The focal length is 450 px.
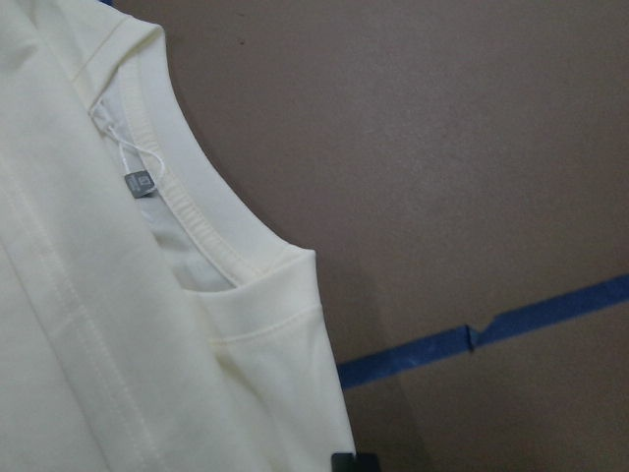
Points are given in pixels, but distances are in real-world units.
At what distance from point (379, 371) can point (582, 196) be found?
117 millimetres

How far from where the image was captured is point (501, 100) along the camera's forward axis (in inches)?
8.75

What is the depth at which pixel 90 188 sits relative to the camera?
0.21 m

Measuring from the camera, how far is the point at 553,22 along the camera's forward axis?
9.27 inches

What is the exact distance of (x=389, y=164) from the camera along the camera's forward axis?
217 millimetres

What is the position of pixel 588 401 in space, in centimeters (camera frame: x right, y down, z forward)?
(10.2, 6.2, 16.9)

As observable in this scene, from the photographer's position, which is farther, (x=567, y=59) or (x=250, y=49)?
(x=250, y=49)

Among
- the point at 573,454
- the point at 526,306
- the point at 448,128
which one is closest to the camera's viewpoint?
the point at 573,454

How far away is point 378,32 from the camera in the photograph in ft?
0.81

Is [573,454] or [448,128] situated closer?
[573,454]

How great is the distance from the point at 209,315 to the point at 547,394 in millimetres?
138

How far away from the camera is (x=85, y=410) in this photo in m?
0.18

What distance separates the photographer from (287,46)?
0.825 ft

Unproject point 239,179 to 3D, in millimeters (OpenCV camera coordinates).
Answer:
(-38, -27, 224)

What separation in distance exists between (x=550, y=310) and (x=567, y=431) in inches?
1.77

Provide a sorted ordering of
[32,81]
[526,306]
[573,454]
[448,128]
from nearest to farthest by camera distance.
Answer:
[573,454]
[526,306]
[448,128]
[32,81]

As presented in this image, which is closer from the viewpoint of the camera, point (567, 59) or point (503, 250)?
point (503, 250)

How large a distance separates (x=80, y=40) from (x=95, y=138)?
0.08 meters

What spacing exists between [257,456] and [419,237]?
4.39 inches

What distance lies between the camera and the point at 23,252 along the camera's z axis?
0.21 metres

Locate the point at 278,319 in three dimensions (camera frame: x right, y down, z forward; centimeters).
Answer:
(-1.5, 3.5, 18.8)

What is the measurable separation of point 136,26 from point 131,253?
0.480 feet

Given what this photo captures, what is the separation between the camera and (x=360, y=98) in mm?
233
